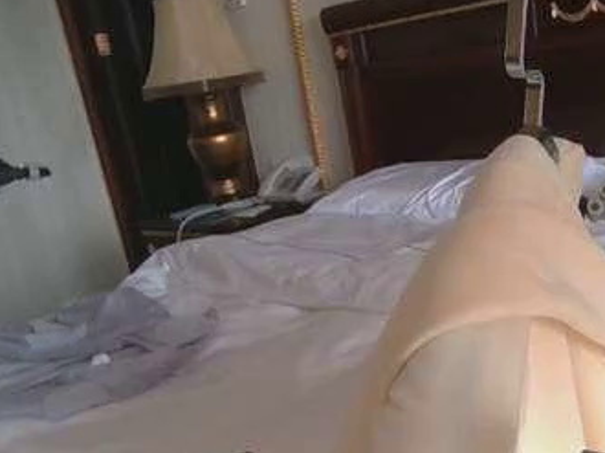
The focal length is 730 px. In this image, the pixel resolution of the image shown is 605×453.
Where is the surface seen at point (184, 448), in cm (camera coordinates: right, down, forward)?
(-14.0, 26.5, 85.7)

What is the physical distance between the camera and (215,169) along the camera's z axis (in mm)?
2742

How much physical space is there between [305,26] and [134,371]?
5.890 ft

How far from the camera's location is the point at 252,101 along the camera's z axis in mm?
2917

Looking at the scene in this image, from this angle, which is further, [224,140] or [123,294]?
[224,140]

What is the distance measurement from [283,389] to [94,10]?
3.135 m

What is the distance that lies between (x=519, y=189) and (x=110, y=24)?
3.725m

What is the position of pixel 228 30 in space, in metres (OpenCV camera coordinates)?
(-0.253, -0.687, 2.676)

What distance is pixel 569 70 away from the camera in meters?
1.919

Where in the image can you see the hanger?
(517, 6)

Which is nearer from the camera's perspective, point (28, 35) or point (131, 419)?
point (131, 419)

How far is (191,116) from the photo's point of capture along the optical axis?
2798mm

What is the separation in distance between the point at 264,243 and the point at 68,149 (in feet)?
7.829

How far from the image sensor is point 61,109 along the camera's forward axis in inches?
146.13

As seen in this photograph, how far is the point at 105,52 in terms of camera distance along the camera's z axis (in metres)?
3.728

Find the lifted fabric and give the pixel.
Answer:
(516, 349)

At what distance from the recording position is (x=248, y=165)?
2.917 meters

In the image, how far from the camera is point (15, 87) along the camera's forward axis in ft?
11.699
